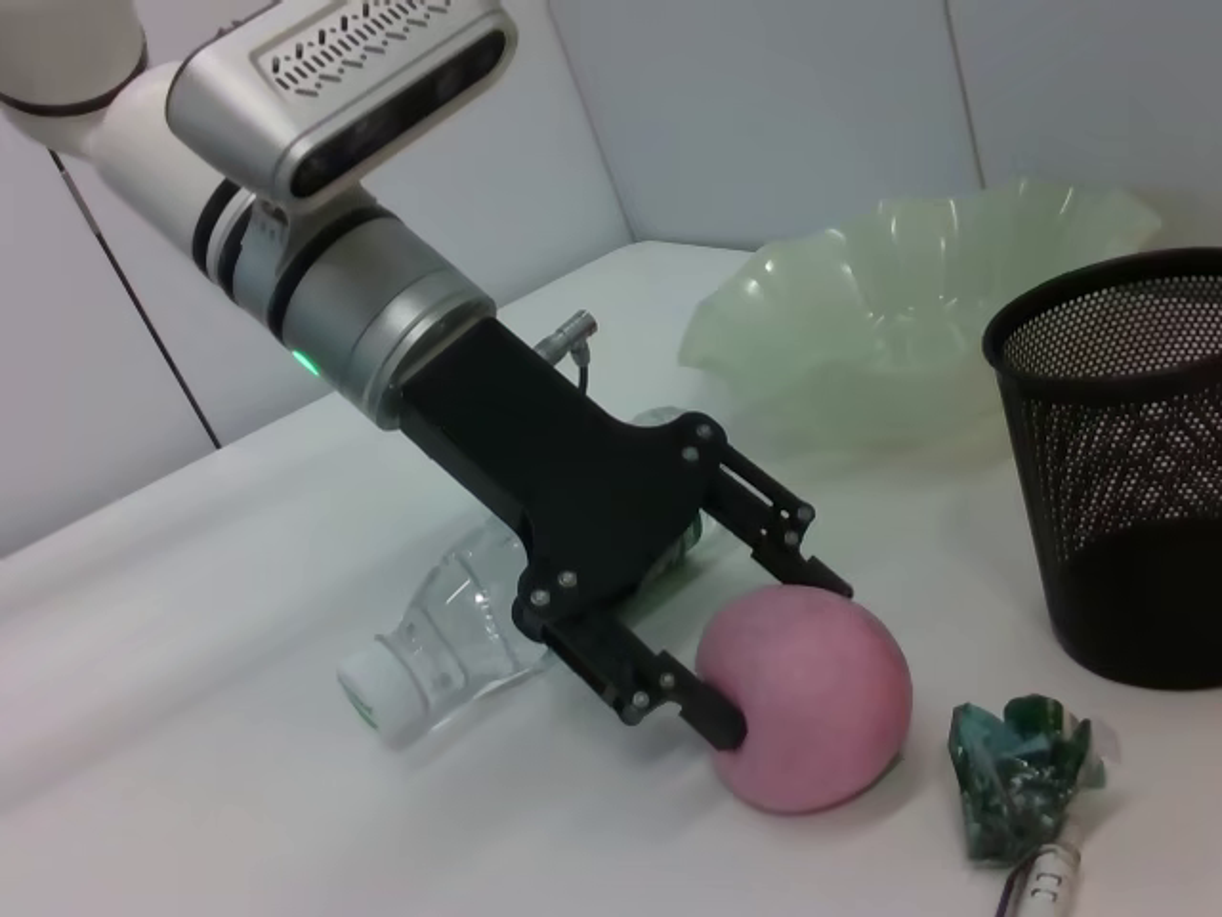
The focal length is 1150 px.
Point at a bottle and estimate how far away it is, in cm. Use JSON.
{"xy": [455, 648], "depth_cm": 43.2}
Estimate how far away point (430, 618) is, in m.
0.435
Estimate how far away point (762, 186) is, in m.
0.801
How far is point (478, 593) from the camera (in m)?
0.436
